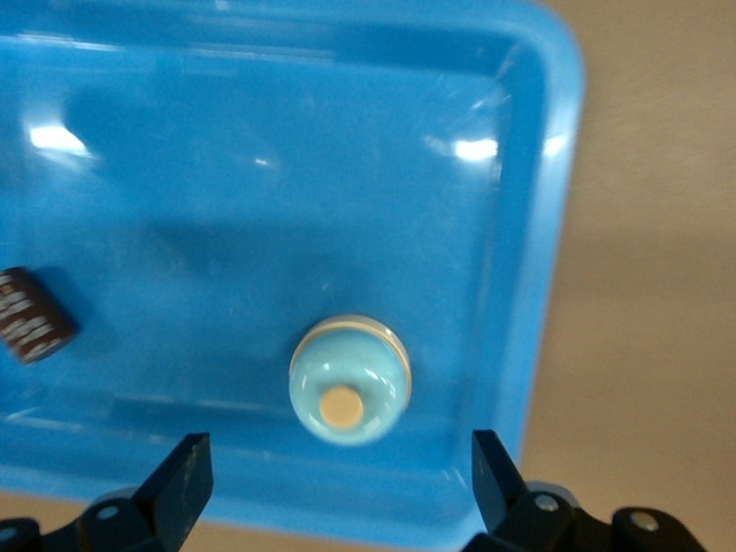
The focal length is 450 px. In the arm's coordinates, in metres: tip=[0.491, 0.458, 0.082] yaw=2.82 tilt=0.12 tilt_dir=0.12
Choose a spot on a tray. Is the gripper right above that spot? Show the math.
Tray: at (539, 151)
Where the gripper would land: (354, 397)
Gap right in the picture ≈ 0.080 m
Gap up in the picture ≈ 0.108 m
Picture right, in the arm's axes = (cos(yaw), sin(yaw)) = (cos(2.82), sin(2.82)) = (-0.949, 0.316)
Picture up, in the arm's axes = (-sin(yaw), cos(yaw)) = (-0.316, -0.949)
Move = gap right × picture right + gap up × picture up = 0.080 × (-0.949, 0.316) + 0.108 × (-0.316, -0.949) = (-0.110, -0.077) m
Goal = tip + move = (0.491, 0.458) + (-0.110, -0.077) = (0.381, 0.381) m
Distance to move = √((-0.110)² + (-0.077)²) = 0.134 m
Lined up (within 0.02 m)? 0.134 ≥ 0.02, so no
